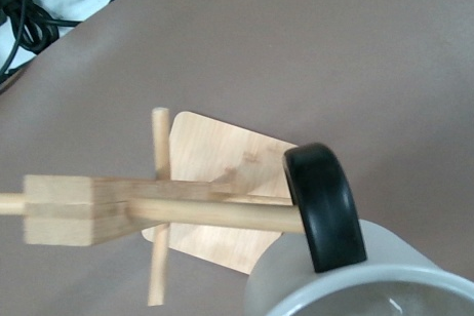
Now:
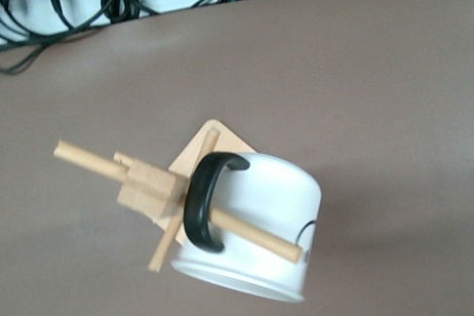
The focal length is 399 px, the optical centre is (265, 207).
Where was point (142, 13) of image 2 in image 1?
[62, 30]
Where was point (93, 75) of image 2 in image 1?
[40, 117]
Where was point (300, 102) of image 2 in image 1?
[266, 53]
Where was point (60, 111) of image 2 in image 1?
[22, 169]
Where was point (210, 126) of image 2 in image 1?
[181, 120]
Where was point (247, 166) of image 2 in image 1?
moved
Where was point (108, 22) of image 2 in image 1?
[32, 54]
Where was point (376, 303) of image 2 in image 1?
[437, 241]
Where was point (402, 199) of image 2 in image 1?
[423, 114]
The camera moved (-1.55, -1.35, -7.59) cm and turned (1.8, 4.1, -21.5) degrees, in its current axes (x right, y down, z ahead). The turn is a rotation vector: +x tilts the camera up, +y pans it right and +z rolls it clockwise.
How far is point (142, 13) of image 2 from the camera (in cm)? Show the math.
Same point in image 1: (62, 30)
Lens distortion: small
With the camera's turn undone = (62, 30) rotated by (-1.8, -4.1, 21.5) degrees = (109, -29)
Shift in y = -29 - 13 = -42 px
Pixels from centre = -29 - 207 = -236 px
Depth = (focal length * move down - pixels from centre * move ahead) / shift = (399 * (-1.35) - (-236) * (-7.59)) / (-42) = (-538.65 - 1791.24) / (-42) = -2329.89 / (-42) = 55.5 cm
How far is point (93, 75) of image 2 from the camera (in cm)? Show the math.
Same point in image 1: (40, 117)
Lens distortion: small
With the camera's turn undone = (40, 117) rotated by (-1.8, -4.1, 21.5) degrees = (53, 43)
Shift in x = 53 - 93 = -40 px
Pixels from centre = 53 - 265 = -212 px
Depth = (focal length * move right - pixels from centre * move ahead) / shift = (399 * (-1.55) - (-212) * (-7.59)) / (-40) = (-618.45 - 1609.08) / (-40) = -2227.53 / (-40) = 55.7 cm
